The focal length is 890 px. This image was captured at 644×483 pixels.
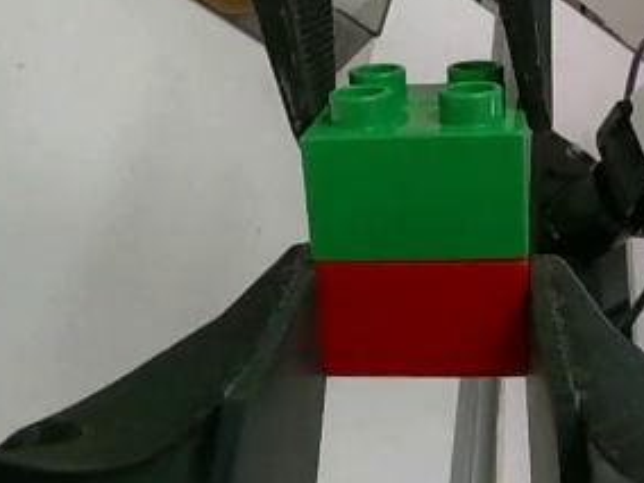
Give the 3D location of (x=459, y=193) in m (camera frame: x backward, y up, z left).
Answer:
(-0.125, 0.007, -0.020)

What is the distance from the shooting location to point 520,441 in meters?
0.571

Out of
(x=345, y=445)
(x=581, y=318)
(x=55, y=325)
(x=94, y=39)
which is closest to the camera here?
(x=581, y=318)

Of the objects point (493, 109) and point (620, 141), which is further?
point (620, 141)

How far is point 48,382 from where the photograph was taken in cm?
44.2

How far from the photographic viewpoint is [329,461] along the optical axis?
49.7cm

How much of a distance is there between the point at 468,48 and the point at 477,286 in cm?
65.7

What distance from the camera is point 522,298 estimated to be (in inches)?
5.13

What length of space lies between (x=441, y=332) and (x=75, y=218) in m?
0.381

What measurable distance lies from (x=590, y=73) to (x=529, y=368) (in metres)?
0.770

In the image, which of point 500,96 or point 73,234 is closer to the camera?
point 500,96

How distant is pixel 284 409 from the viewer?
4.53 inches

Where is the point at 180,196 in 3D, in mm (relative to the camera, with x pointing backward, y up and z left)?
(-527, 27, 79)

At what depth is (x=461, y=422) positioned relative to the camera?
559mm

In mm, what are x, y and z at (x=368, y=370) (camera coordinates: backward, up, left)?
(-140, -20, -8)

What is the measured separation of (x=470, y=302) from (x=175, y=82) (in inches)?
18.10

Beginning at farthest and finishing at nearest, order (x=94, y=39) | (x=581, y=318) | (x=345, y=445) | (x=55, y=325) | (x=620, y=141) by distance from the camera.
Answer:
(x=620, y=141) > (x=94, y=39) > (x=345, y=445) > (x=55, y=325) > (x=581, y=318)

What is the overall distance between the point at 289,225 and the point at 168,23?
0.154 metres

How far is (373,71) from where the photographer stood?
140 millimetres

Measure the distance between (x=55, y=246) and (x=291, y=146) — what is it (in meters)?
0.174

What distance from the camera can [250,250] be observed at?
1.755ft

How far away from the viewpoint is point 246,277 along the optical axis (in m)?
0.525
